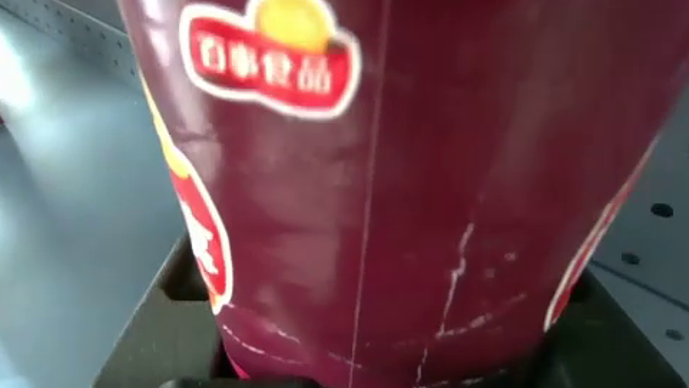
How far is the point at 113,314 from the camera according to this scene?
25.0 centimetres

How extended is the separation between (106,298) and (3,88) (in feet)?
0.89

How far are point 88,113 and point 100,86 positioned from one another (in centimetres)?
3.8

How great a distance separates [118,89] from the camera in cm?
40.1

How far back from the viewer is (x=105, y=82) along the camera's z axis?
0.41 m

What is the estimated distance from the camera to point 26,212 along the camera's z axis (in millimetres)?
305

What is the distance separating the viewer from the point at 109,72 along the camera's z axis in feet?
1.34

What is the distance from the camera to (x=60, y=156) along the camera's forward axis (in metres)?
0.34

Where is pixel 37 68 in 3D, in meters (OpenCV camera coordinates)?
(-0.290, -0.119, 0.423)

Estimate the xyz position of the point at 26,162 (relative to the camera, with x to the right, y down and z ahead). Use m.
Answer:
(-0.239, -0.023, 0.339)

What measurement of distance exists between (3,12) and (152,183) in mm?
366

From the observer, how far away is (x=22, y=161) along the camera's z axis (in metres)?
0.34

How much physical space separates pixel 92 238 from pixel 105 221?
14mm

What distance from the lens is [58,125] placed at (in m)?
0.37

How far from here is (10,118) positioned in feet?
1.22

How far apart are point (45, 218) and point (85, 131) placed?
3.54 inches

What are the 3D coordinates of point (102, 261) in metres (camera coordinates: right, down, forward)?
(-0.145, 0.040, 0.275)
